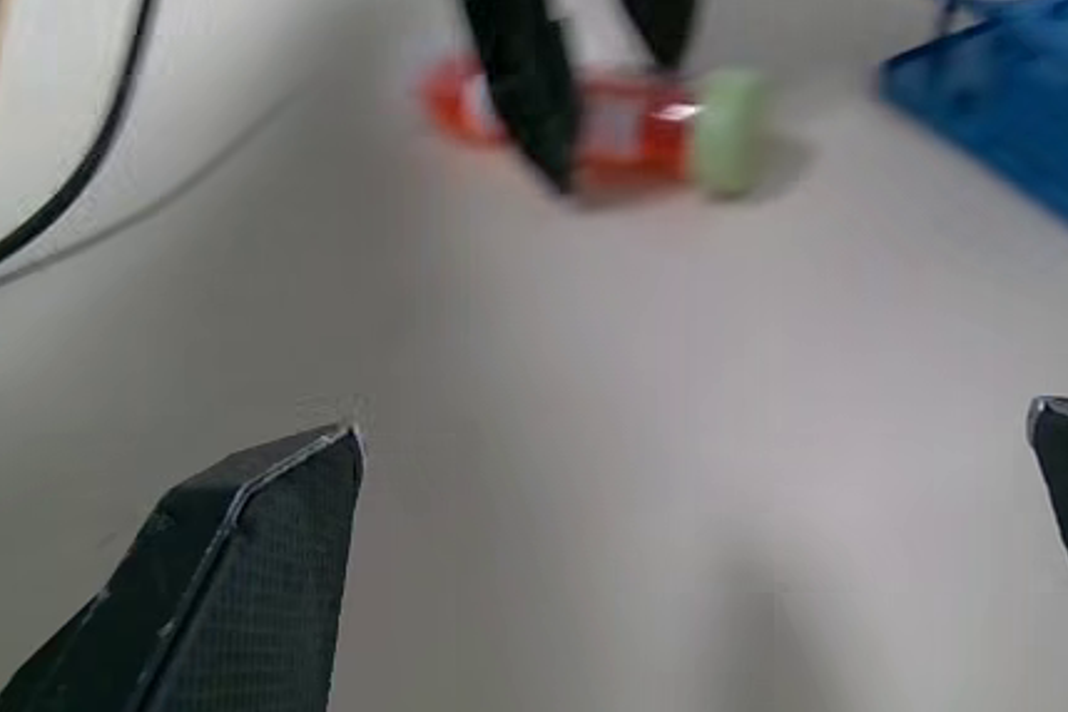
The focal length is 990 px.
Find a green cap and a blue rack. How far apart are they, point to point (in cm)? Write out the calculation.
Green cap: at (733, 95), depth ~ 26.6 cm
Blue rack: at (1059, 88), depth ~ 25.0 cm
Offset in the image plane ~ 8.2 cm
Depth offset = 26.6 - 25.0 = 1.6 cm
Distance = sqrt(offset in the image plane**2 + depth offset**2) = sqrt(8.2**2 + 1.6**2) = 8.4 cm
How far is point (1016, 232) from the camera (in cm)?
26.1
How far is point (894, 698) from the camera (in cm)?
17.2
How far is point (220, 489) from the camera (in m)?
0.074
